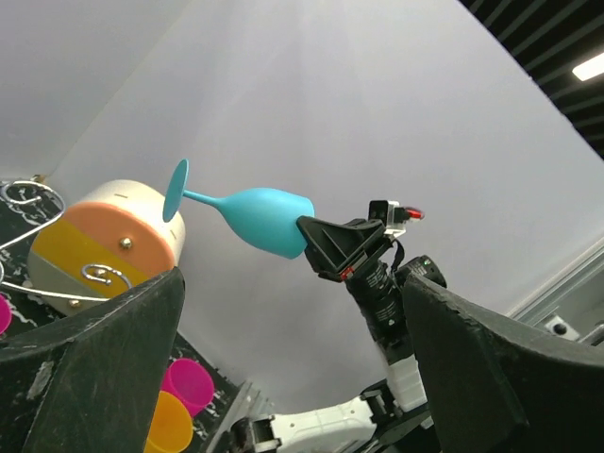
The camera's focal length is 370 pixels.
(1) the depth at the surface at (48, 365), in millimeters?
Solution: approximately 69 millimeters
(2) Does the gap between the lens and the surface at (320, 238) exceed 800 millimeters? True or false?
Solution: false
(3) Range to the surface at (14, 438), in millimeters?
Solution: approximately 65 millimeters
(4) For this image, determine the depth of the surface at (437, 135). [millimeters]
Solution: approximately 765 millimeters
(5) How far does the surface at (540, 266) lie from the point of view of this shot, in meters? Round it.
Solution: approximately 0.77 meters
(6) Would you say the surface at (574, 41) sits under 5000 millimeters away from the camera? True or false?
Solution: true
